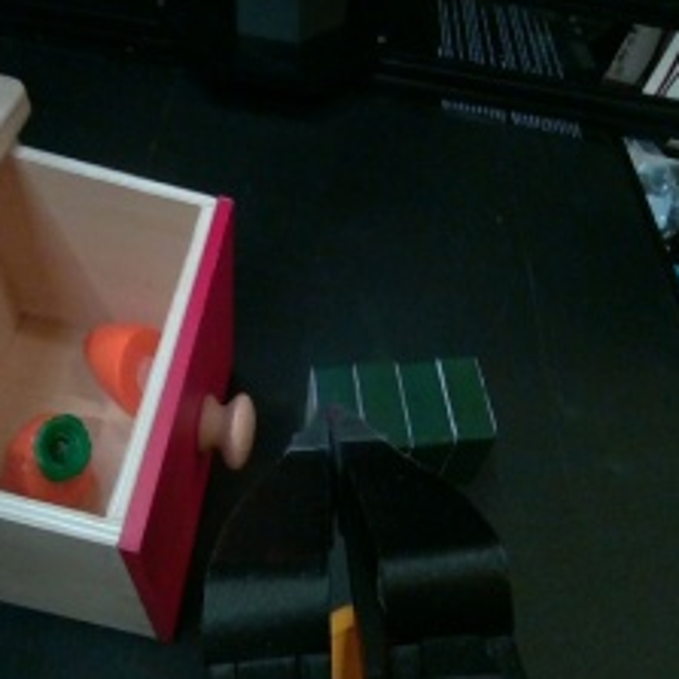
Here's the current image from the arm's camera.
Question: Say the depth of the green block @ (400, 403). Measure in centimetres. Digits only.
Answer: 23.6

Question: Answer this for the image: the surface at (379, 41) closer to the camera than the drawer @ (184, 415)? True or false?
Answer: False.

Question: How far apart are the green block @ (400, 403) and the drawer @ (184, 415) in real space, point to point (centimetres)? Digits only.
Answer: 10.8

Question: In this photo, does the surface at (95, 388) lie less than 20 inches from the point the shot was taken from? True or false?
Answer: True.

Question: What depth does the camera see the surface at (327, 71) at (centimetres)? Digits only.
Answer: 40.4

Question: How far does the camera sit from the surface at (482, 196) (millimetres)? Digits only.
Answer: 386

